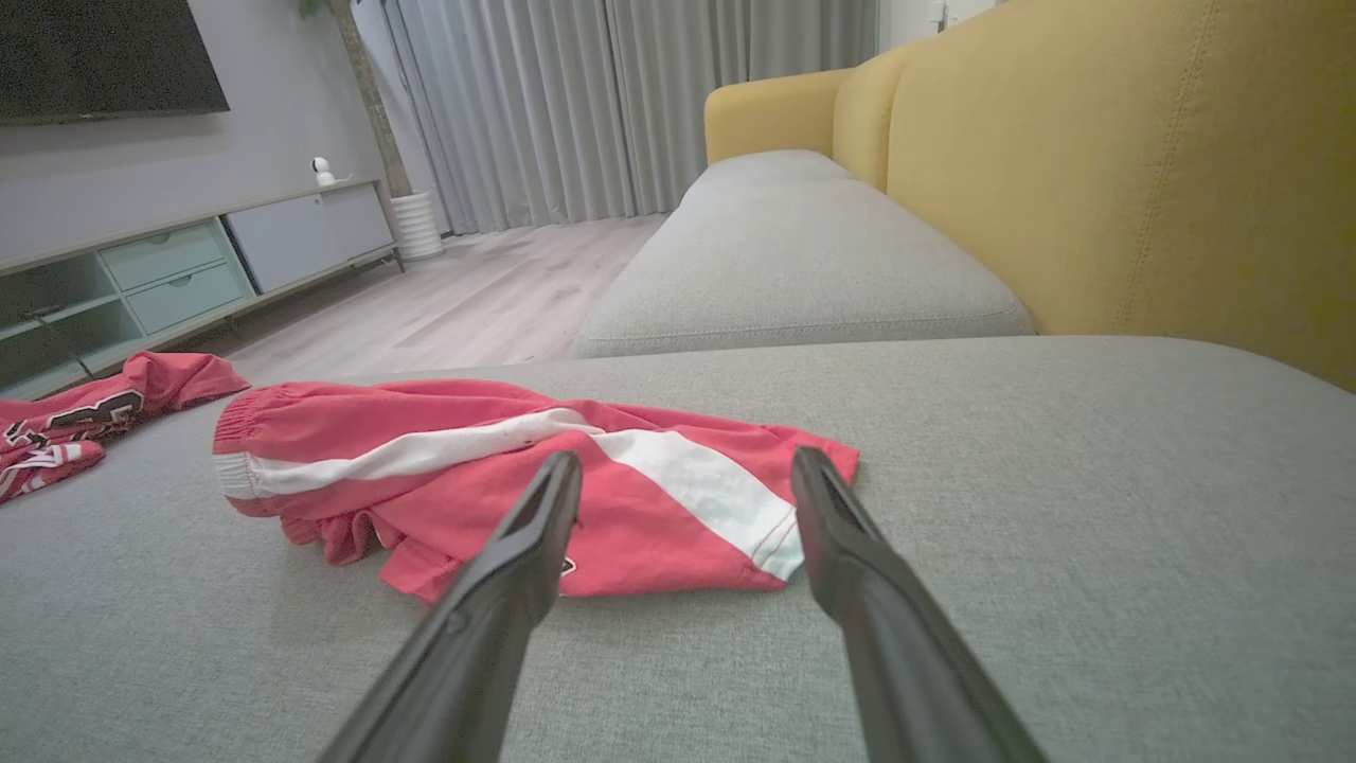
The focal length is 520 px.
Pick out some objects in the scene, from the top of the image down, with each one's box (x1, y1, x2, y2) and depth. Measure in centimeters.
- gray curtain: [386, 0, 876, 233], 348.7 cm
- potted plant: [298, 0, 443, 260], 314.5 cm
- TV cabinet: [0, 179, 404, 400], 161.8 cm
- white plant pot: [391, 193, 444, 261], 314.5 cm
- red jersey: [214, 380, 858, 603], 22.8 cm

